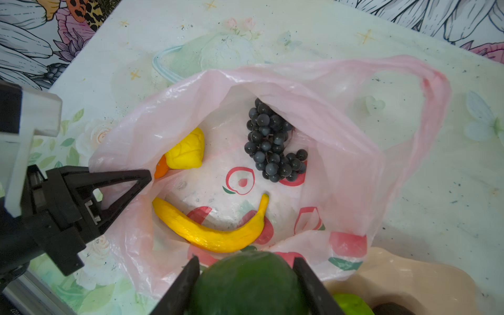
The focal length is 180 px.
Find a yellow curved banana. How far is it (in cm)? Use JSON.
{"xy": [216, 241], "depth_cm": 26.4}
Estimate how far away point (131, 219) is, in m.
0.212
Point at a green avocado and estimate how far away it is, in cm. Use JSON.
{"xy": [249, 283], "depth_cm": 6.9}
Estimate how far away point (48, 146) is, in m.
0.338
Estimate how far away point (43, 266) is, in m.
0.292
